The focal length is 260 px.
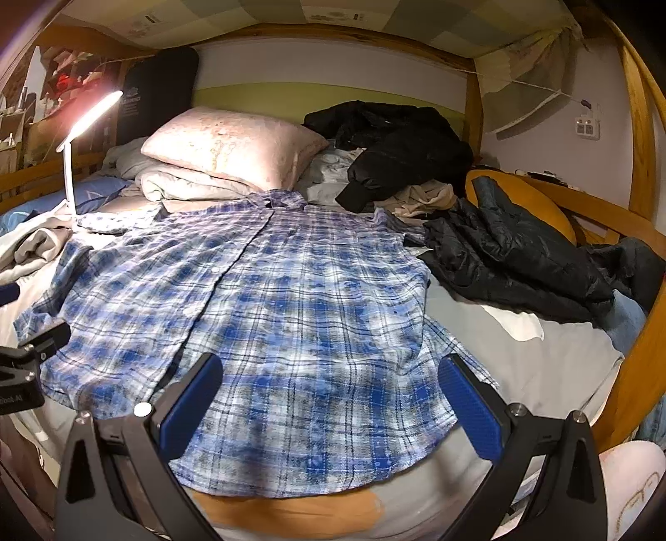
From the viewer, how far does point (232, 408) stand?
0.150 meters

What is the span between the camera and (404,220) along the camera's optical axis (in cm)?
76.7

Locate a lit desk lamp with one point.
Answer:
(95, 114)

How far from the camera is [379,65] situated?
94.7 centimetres

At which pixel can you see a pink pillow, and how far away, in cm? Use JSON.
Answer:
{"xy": [233, 145], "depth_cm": 75.9}

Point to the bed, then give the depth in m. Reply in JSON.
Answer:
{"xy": [520, 375], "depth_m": 0.181}

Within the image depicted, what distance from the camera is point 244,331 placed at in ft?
0.753

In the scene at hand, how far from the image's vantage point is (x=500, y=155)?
929 millimetres

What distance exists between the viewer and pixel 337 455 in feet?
0.446

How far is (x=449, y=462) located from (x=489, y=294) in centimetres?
21.7

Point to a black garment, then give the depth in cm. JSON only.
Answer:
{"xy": [400, 150], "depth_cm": 77.4}

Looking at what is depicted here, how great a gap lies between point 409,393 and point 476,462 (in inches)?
3.08

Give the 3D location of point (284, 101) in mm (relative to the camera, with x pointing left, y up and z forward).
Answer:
(222, 884, 1012)

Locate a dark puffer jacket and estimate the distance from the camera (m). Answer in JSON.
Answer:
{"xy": [512, 258], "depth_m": 0.239}

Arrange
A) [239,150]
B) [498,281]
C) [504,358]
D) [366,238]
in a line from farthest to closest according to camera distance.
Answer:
[239,150]
[366,238]
[498,281]
[504,358]

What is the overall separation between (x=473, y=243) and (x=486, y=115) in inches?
45.45

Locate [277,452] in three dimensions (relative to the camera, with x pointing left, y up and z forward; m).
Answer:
(0.033, -0.107, 0.132)

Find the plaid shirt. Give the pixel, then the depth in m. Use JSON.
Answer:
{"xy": [291, 299], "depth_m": 0.281}

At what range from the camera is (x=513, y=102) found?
666 millimetres

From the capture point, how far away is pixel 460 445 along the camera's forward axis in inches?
5.33

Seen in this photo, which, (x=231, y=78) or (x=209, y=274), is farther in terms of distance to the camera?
(x=231, y=78)

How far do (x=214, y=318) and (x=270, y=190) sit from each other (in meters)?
0.623

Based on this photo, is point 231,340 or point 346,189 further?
point 346,189
